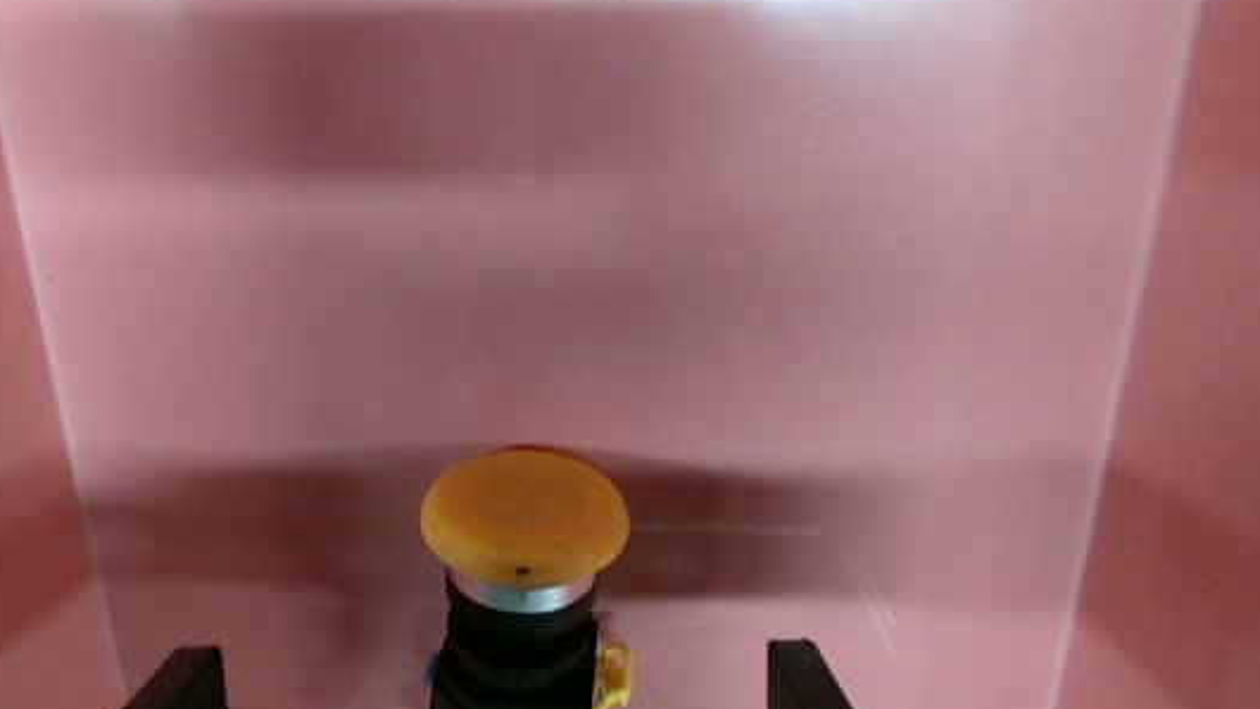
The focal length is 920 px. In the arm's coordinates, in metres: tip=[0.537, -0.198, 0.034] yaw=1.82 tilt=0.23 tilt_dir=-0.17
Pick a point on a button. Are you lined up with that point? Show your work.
Button: pixel (512, 648)
Going straight down, the gripper lands at: (507, 627)
Gap right in the picture ~ 0.001 m
Gap up in the picture ~ -0.005 m
Picture right, in the arm's axes = (cos(yaw), sin(yaw)) = (cos(1.82), sin(1.82)) = (-0.247, 0.969)
Picture up, in the arm's axes = (-sin(yaw), cos(yaw)) = (-0.969, -0.247)
Move = gap right * picture right + gap up * picture up = 0.001 * (-0.247, 0.969) + (-0.005) * (-0.969, -0.247) = (0.005, 0.002) m
New position = tip + move = (0.537, -0.198) + (0.005, 0.002) = (0.542, -0.196) m
Distance to move = sqrt(0.005**2 + 0.002**2) = 0.005 m
Lined up (within 0.02 m)? 0.005 < 0.02, so yes
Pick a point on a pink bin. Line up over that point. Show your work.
Pink bin: pixel (578, 184)
Going straight down, the gripper lands at: (507, 627)
Gap right in the picture ~ 0.013 m
Gap up in the picture ~ 0.079 m
Picture right, in the arm's axes = (cos(yaw), sin(yaw)) = (cos(1.82), sin(1.82)) = (-0.247, 0.969)
Picture up, in the arm's axes = (-sin(yaw), cos(yaw)) = (-0.969, -0.247)
Move = gap right * picture right + gap up * picture up = 0.013 * (-0.247, 0.969) + 0.079 * (-0.969, -0.247) = (-0.080, -0.007) m
New position = tip + move = (0.537, -0.198) + (-0.080, -0.007) = (0.457, -0.205) m
Distance to move = sqrt((-0.080)**2 + (-0.007)**2) = 0.080 m
Lined up before moving (within 0.02 m)? 0.080 >= 0.02, so no
